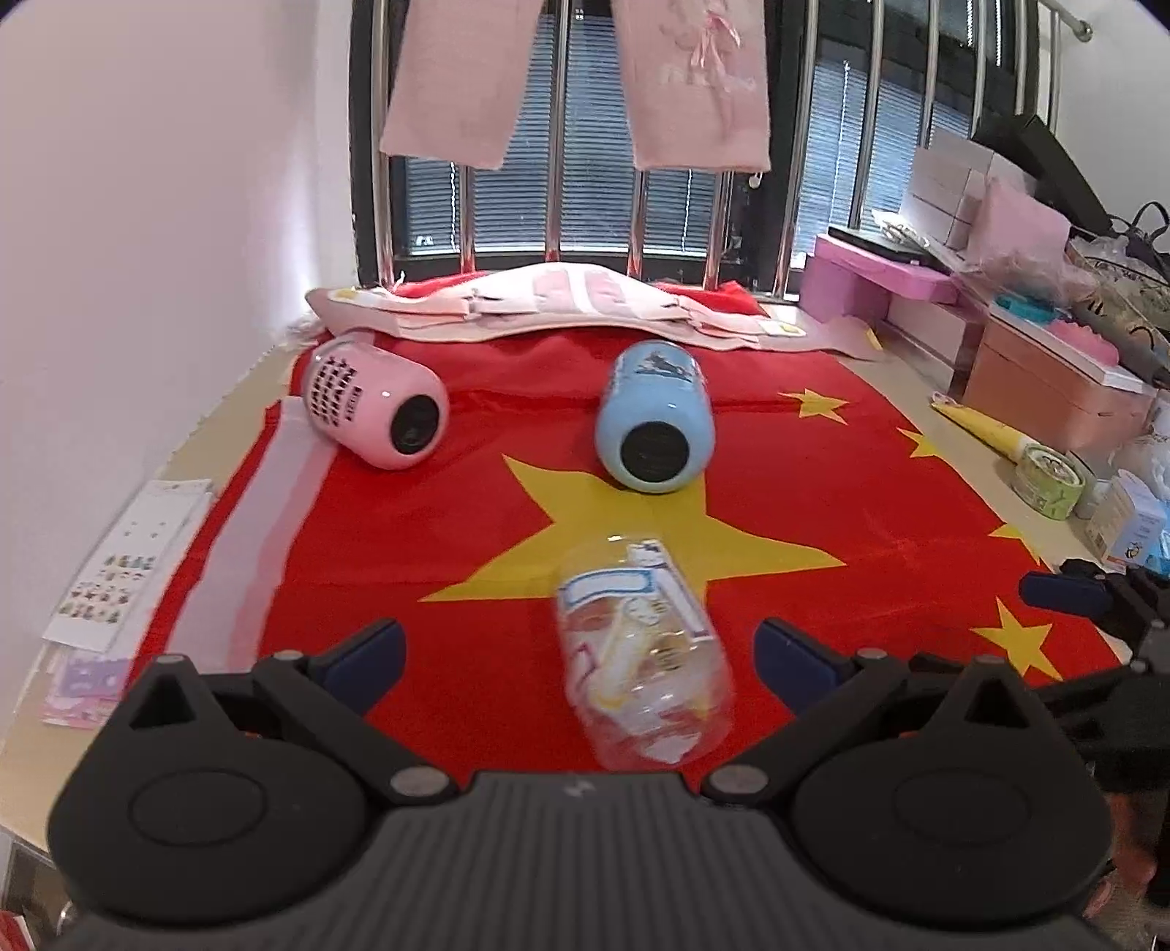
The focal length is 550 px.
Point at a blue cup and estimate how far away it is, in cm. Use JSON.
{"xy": [656, 427], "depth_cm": 35.0}
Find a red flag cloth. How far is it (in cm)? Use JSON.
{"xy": [904, 562], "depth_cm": 32.9}
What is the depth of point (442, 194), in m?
0.785
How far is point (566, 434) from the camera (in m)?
0.451
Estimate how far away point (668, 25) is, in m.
0.526
